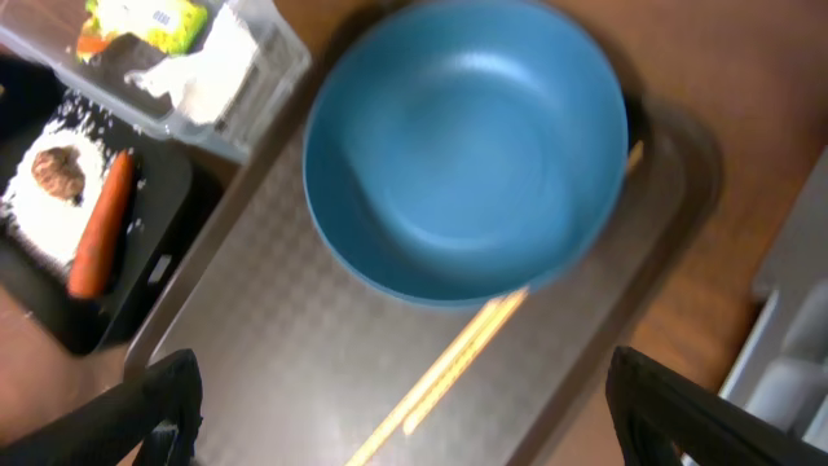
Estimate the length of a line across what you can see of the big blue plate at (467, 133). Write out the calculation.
True size ~ 19.9 cm
Edges: (304, 153), (625, 153)
Size in the image = 625 - 304 = 321 px
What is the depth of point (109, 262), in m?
0.371
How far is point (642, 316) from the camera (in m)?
0.251
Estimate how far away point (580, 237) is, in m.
0.231
